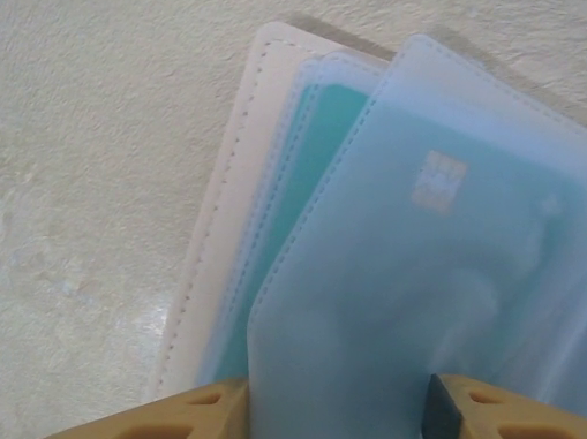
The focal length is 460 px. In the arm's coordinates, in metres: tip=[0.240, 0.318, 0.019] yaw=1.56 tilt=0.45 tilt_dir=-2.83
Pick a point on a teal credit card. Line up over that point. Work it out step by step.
Teal credit card: pixel (486, 249)
Going straight down, the gripper lands at: (349, 389)
Gap right in the image ≈ 0.028 m
Gap up in the image ≈ 0.030 m
Image right, in the arm's axes = (cos(yaw), sin(yaw)) = (cos(1.56), sin(1.56)) = (0.011, 1.000)
Image up, in the arm's axes = (-sin(yaw), cos(yaw)) = (-1.000, 0.011)
Move = gap right × image right + gap up × image up = 0.028 × (0.011, 1.000) + 0.030 × (-1.000, 0.011) = (-0.030, 0.028) m
Target = tip + move = (0.240, 0.318) + (-0.030, 0.028) = (0.210, 0.346) m
Length of the move = √((-0.030)² + 0.028²) = 0.041 m
Lined up already (within 0.02 m)? 0.041 ≥ 0.02, so no
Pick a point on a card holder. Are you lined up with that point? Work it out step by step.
Card holder: pixel (224, 225)
Going straight down, the gripper lands at: (349, 389)
Gap right in the image ≈ -0.029 m
Gap up in the image ≈ 0.035 m
Image right, in the arm's axes = (cos(yaw), sin(yaw)) = (cos(1.56), sin(1.56)) = (0.011, 1.000)
Image up, in the arm's axes = (-sin(yaw), cos(yaw)) = (-1.000, 0.011)
Move = gap right × image right + gap up × image up = -0.029 × (0.011, 1.000) + 0.035 × (-1.000, 0.011) = (-0.035, -0.029) m
Target = tip + move = (0.240, 0.318) + (-0.035, -0.029) = (0.205, 0.289) m
Length of the move = √((-0.035)² + (-0.029)²) = 0.045 m
Lined up (within 0.02 m)? 0.045 ≥ 0.02, so no
